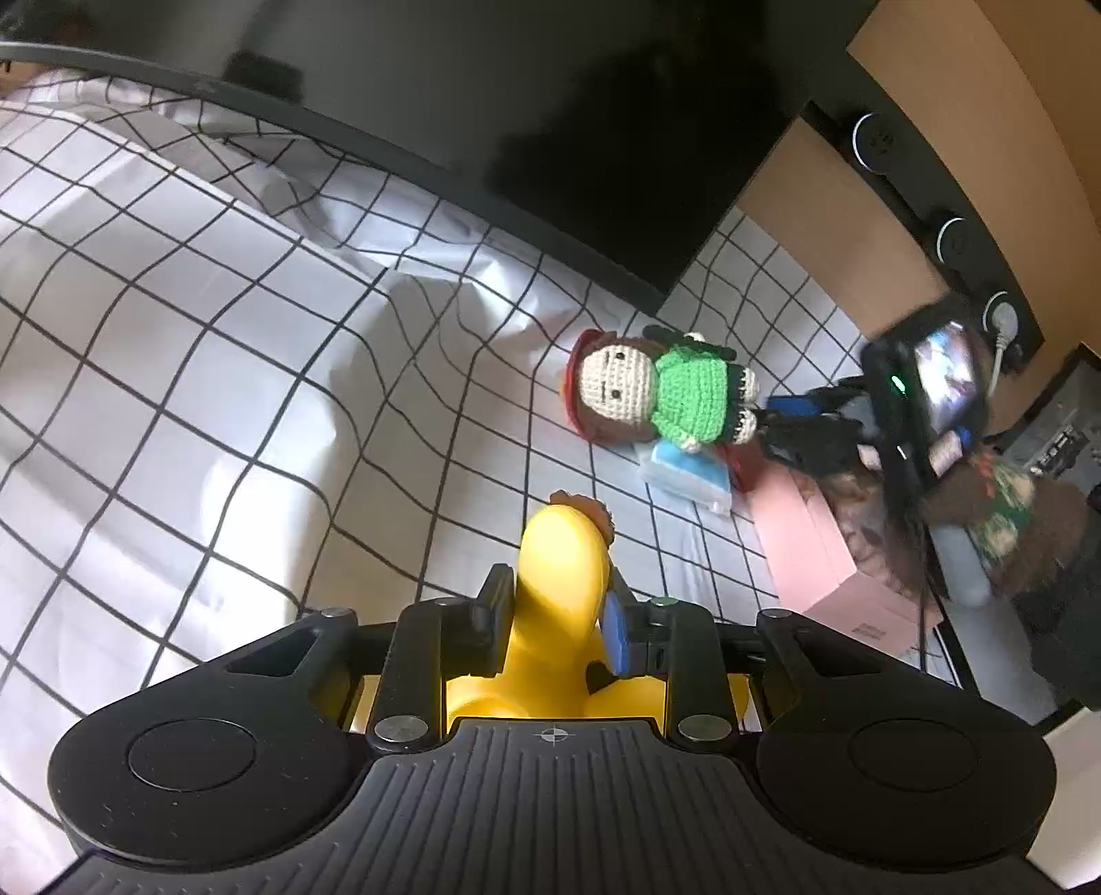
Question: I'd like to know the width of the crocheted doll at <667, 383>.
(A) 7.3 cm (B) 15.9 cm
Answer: A

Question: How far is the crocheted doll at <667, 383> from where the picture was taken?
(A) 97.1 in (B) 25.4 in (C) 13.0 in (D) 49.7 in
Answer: C

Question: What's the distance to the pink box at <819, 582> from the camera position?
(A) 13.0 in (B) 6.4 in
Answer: A

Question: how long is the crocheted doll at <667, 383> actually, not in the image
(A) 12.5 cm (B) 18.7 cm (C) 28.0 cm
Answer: A

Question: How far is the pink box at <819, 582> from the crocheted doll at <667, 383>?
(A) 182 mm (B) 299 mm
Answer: A

